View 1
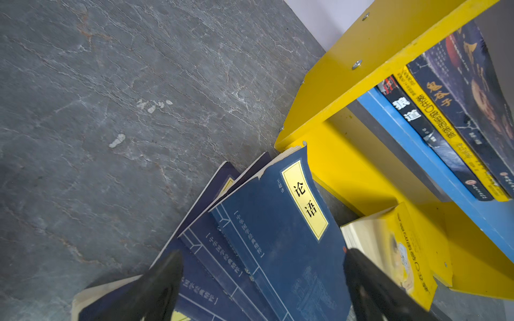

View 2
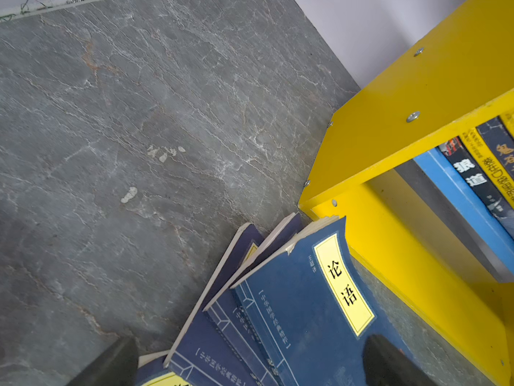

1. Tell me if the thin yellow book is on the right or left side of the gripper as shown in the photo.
Right.
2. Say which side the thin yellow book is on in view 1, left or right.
Right.
